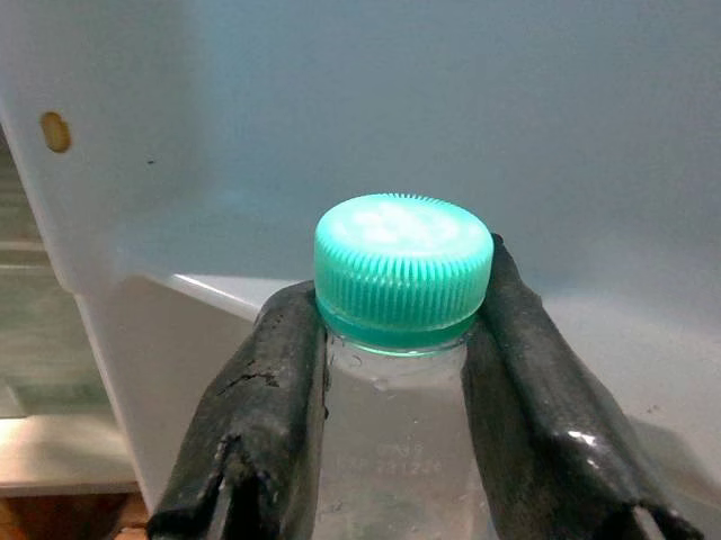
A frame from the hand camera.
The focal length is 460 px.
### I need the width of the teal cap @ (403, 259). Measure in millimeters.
29 mm

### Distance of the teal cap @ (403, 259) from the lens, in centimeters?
6.9 cm

